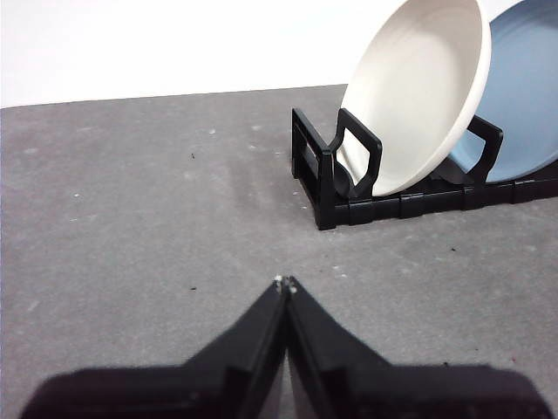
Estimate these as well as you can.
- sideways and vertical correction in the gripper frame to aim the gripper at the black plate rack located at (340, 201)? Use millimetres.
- Right by 51 millimetres; down by 50 millimetres
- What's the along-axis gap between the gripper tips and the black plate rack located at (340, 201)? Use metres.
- 0.235 metres
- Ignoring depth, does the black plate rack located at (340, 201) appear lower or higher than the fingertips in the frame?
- Higher
